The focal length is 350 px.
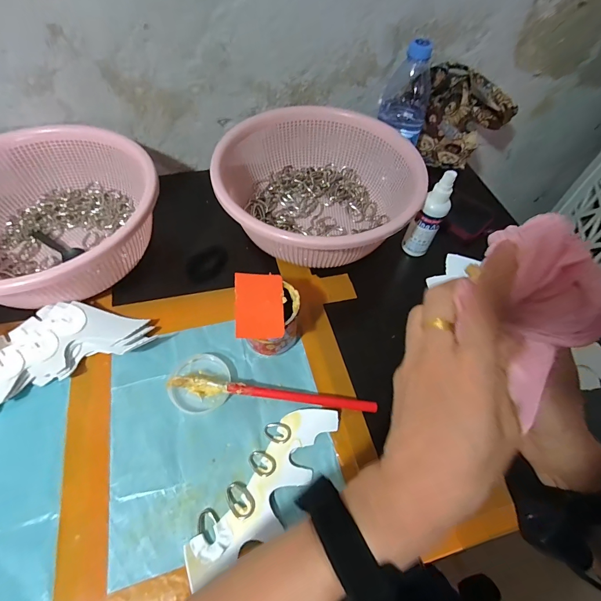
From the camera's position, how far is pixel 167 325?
0.432 metres

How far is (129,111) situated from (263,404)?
0.459 metres

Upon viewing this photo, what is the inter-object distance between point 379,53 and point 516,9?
23.3 centimetres

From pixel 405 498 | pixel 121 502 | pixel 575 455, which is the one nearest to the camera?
pixel 405 498

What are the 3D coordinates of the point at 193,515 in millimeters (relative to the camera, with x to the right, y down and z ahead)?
(-100, 200, 322)

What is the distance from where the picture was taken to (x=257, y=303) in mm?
368

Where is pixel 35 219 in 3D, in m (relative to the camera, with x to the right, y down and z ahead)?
(-0.386, -0.118, 0.502)

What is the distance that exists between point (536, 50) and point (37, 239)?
0.854 m

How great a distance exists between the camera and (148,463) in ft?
1.134

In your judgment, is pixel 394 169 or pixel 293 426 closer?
pixel 293 426

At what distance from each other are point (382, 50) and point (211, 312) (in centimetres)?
46.9

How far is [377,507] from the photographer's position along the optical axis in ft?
0.623

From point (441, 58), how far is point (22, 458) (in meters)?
0.766

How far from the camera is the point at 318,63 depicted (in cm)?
51.6

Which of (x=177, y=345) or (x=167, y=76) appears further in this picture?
(x=167, y=76)

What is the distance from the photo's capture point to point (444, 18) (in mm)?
514

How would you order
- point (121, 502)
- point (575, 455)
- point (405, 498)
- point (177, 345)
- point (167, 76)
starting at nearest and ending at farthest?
1. point (405, 498)
2. point (575, 455)
3. point (121, 502)
4. point (177, 345)
5. point (167, 76)

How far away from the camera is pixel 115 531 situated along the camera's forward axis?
0.313 metres

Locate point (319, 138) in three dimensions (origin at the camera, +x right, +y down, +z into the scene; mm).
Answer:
(31, -268, 572)

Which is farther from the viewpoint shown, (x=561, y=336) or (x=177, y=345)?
(x=177, y=345)

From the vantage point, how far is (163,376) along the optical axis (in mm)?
393

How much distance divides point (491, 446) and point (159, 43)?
0.566 metres

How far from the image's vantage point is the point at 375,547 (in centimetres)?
18.0
